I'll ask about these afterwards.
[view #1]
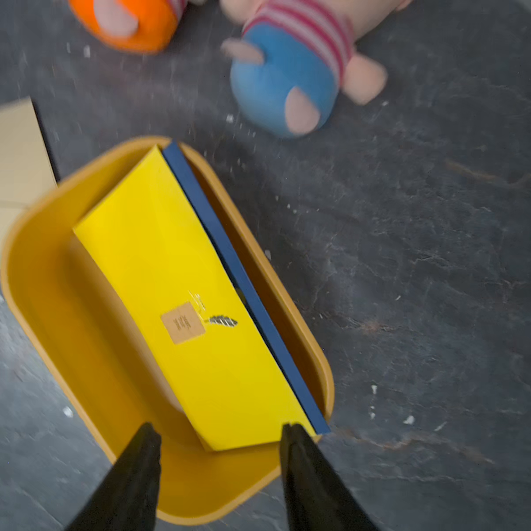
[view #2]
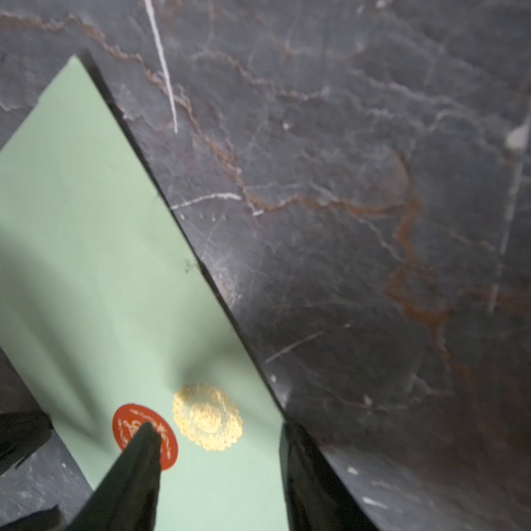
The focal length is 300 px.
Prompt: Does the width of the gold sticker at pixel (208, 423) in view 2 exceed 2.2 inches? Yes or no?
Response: No.

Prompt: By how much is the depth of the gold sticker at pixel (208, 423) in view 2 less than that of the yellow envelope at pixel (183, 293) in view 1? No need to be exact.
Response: 5 inches.

